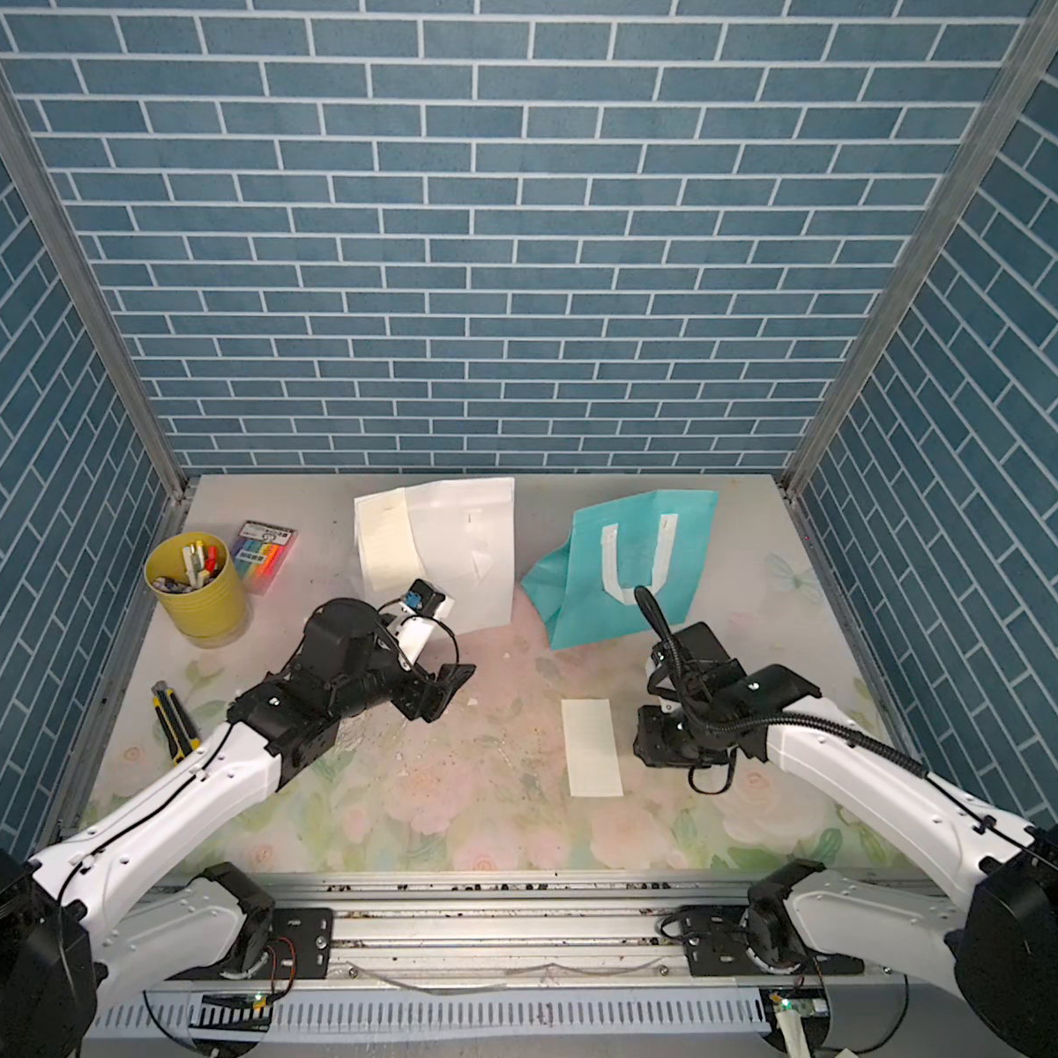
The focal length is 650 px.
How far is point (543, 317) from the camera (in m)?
1.003
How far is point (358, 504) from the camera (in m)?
0.855
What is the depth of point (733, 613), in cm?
104.7
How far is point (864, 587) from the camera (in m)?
1.084
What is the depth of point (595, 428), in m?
1.178
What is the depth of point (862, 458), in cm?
107.4
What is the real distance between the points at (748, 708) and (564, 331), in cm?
65.6
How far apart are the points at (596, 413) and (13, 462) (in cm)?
87.8
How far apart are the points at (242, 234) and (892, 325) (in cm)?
97.5
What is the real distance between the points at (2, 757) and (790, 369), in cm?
127.4
